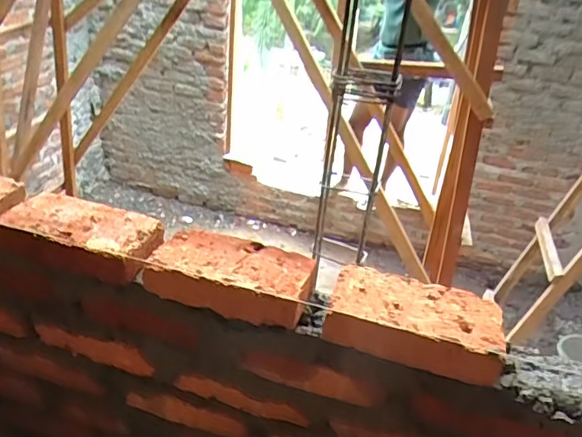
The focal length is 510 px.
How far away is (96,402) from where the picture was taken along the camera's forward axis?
76.9 centimetres

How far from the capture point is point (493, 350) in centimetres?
53.9

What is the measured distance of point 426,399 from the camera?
59.2cm

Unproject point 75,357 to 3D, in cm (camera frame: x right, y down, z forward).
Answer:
(-31.4, 20.2, 74.1)

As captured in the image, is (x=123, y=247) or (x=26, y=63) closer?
(x=123, y=247)

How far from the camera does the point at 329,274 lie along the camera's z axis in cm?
276.0

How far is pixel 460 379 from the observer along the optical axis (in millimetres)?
562

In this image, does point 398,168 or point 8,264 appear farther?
point 398,168

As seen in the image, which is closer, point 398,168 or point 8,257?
point 8,257

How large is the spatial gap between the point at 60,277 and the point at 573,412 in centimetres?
63.5

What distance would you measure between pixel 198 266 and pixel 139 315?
11.9 cm

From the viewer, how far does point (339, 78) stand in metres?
1.12

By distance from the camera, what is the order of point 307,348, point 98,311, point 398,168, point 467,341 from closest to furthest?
1. point 467,341
2. point 307,348
3. point 98,311
4. point 398,168

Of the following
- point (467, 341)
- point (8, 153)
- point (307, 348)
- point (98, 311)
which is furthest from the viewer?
point (8, 153)

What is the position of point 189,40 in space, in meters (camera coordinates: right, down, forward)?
(-0.536, -0.941, 2.692)

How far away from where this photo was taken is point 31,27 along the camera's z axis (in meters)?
2.34

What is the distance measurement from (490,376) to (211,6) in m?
2.49

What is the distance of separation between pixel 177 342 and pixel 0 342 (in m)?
0.32

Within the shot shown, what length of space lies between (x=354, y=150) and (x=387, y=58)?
0.88m

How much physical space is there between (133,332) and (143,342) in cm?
1.8

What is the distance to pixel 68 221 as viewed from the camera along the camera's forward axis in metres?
0.67

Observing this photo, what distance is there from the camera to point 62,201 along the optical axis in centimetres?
70.8

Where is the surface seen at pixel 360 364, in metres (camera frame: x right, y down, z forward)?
(0.080, 0.169, 0.589)
